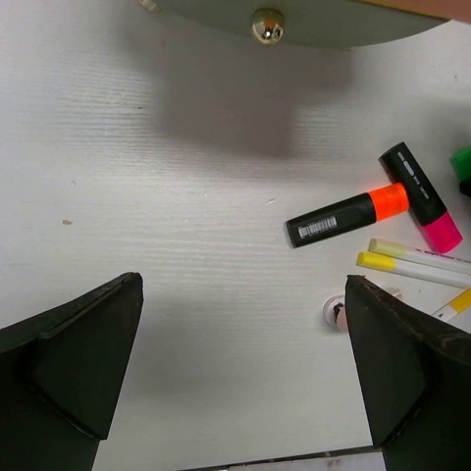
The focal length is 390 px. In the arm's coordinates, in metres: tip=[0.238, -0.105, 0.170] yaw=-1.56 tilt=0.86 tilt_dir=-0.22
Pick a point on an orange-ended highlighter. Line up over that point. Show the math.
Orange-ended highlighter: pixel (349, 215)
Going straight down, the gripper lands at: (197, 249)
Offset right in the picture ≈ 0.124 m
Offset up in the picture ≈ 0.028 m
Picture right, in the arm's axes = (cos(yaw), sin(yaw)) = (cos(-1.56), sin(-1.56)) = (0.011, -1.000)
Picture up, in the arm's axes = (-sin(yaw), cos(yaw)) = (1.000, 0.011)
Move = offset right × picture right + offset up × picture up = 0.124 × (0.011, -1.000) + 0.028 × (1.000, 0.011) = (0.029, -0.124) m
New position = tip + move = (0.238, -0.105) + (0.029, -0.124) = (0.267, -0.229) m
Length of the move = √(0.029² + (-0.124)²) = 0.127 m
Lined up to begin with (within 0.02 m)? 0.127 ≥ 0.02, so no
